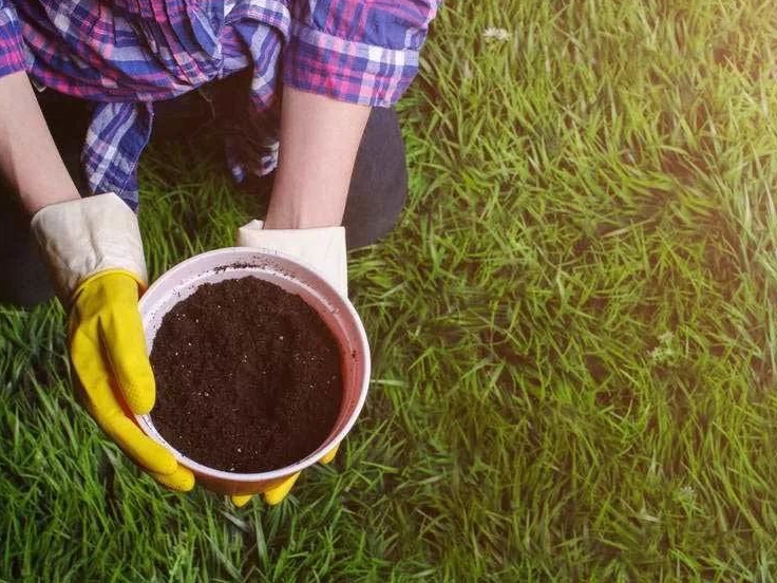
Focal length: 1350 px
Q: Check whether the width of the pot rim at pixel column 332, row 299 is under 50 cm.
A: yes
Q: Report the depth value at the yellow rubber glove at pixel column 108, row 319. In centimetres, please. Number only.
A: 112.8
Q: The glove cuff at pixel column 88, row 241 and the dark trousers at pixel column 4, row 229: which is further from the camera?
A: dark trousers
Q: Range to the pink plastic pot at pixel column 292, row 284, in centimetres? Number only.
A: 120.2
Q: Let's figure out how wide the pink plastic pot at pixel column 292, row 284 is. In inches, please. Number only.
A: 8.0
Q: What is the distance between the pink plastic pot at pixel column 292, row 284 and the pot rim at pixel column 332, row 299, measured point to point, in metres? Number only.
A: 0.038
